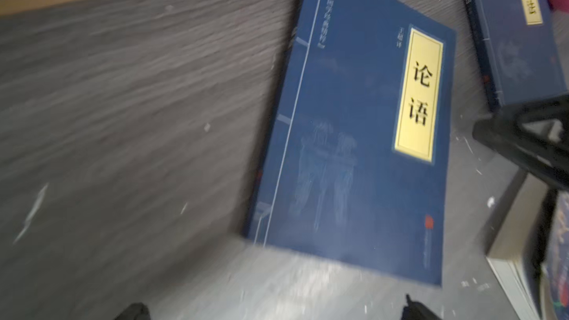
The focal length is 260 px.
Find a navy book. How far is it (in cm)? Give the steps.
Position in the image: (349, 191)
Endpoints: (341, 261), (401, 3)
Apparent span = √((401 − 341)² + (261 − 3)²) = 265 px
True span ≈ 18.7 cm
Depth = focal length × true span / apparent span = 260 × 18.7 / 265 = 18.3 cm
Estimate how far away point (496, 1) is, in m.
0.266
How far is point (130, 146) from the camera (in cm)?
12.9
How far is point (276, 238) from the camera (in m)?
0.146
